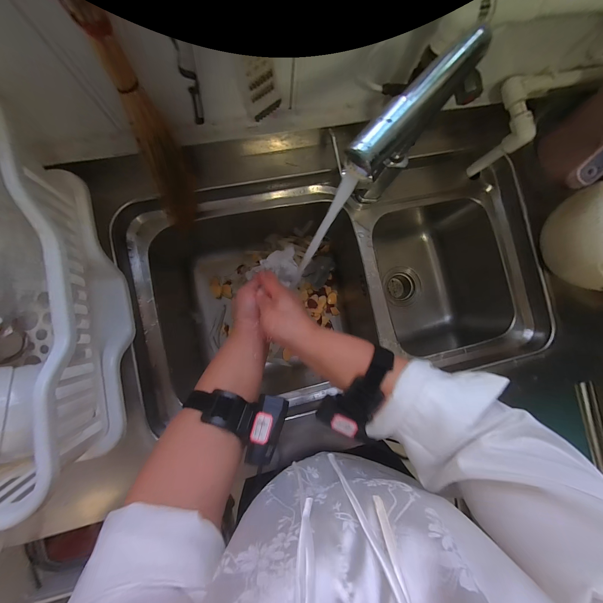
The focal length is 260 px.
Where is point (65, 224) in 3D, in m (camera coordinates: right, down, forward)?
(-0.321, -0.105, 0.348)

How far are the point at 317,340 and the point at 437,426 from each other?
142 mm

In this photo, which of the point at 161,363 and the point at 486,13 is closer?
the point at 486,13

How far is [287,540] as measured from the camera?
179 millimetres

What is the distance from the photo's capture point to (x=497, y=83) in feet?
1.416

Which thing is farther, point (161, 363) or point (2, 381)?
point (161, 363)

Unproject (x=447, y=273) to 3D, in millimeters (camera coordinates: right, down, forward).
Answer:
(387, -74, 679)

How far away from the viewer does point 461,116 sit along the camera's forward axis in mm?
497

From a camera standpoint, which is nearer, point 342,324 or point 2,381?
point 2,381

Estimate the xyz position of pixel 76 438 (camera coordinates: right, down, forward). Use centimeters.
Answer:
(-28.1, 17.2, 31.9)

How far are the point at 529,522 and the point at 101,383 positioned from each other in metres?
0.474

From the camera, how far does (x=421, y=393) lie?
0.251 m

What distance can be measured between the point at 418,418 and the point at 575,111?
0.579m

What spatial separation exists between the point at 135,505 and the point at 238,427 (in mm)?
101

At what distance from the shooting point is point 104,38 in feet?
0.762

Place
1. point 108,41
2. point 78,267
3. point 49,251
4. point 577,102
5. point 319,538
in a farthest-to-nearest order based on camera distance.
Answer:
point 577,102
point 78,267
point 49,251
point 108,41
point 319,538

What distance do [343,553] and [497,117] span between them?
680 mm

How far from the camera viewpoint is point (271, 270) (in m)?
0.419

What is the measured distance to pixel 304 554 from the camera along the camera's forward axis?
0.168 metres

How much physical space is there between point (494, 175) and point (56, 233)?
72.7 centimetres

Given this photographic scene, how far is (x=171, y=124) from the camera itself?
353 millimetres

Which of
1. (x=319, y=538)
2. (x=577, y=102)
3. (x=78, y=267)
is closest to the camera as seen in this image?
(x=319, y=538)

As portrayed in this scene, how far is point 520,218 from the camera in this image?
0.500 metres
